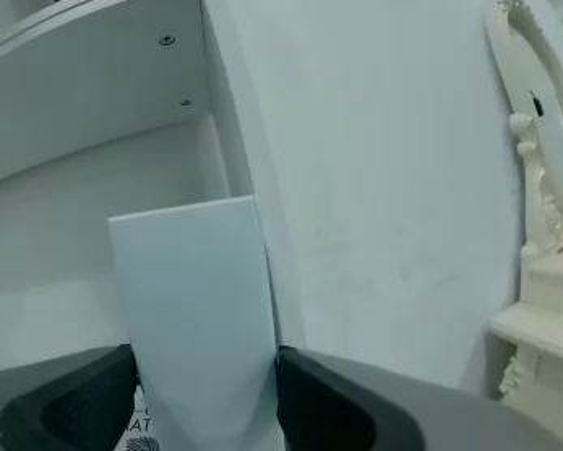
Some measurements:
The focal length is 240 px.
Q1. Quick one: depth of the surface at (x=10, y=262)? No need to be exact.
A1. It's 28 centimeters away.

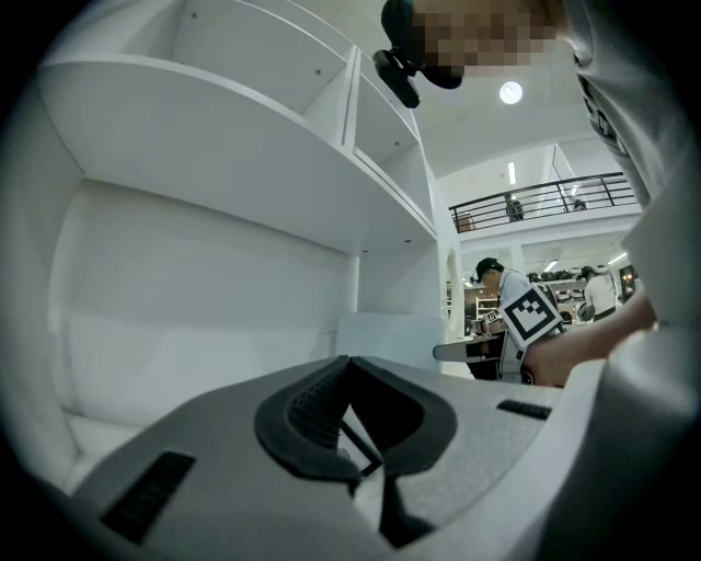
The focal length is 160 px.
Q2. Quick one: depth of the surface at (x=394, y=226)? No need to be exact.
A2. It's 30 centimeters away.

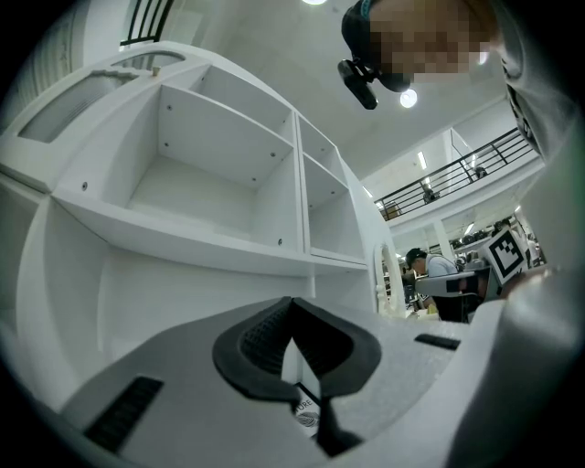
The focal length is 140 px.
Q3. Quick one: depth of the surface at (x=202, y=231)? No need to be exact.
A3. It's 15 centimeters away.

